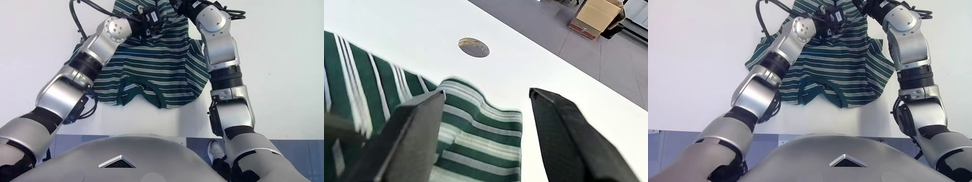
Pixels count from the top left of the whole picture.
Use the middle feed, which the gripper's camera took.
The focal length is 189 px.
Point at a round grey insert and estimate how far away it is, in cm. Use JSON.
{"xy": [474, 46], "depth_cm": 30.2}
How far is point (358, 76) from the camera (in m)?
0.175
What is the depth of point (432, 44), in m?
0.272
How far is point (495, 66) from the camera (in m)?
0.284
